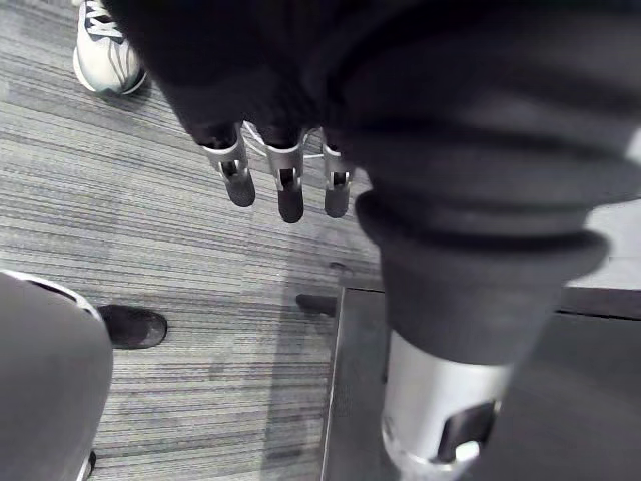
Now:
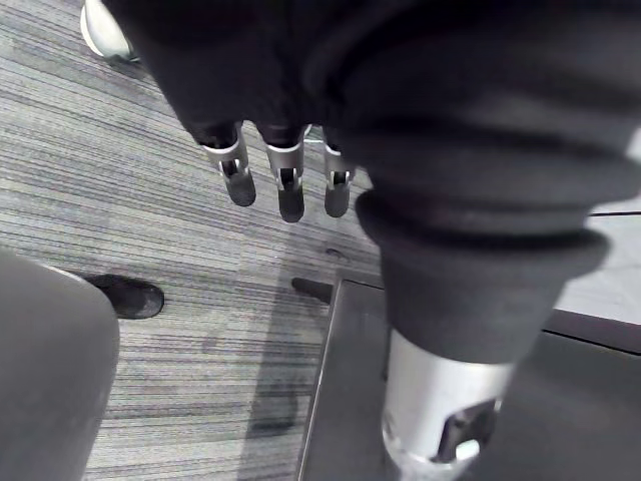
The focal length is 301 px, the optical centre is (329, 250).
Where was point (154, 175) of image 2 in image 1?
[152, 203]
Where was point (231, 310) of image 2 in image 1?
[237, 332]
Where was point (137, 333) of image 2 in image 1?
[142, 363]
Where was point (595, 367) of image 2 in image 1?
[624, 348]
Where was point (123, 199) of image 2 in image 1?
[122, 229]
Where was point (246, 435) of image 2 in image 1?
[262, 466]
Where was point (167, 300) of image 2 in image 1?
[171, 326]
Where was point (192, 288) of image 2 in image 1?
[195, 312]
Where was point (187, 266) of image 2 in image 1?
[189, 290]
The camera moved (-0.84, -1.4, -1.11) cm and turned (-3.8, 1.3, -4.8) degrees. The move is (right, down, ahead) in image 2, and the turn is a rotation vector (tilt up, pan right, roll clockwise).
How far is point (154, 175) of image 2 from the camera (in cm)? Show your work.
Match in image 1: (152, 203)
Lens distortion: small
Without the rotation = (152, 203) rotated by (3.8, -1.3, 4.8) degrees = (146, 166)
Disparity in y = 166 − 175 = -9 px, too small to triangulate
Depth ≈ 50.9 cm
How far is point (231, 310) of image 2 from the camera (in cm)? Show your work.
Match in image 1: (237, 332)
Lens distortion: small
Without the rotation = (237, 332) rotated by (3.8, -1.3, 4.8) degrees = (225, 303)
Disparity in y = 303 − 310 = -7 px, too small to triangulate
Depth ≈ 56.6 cm
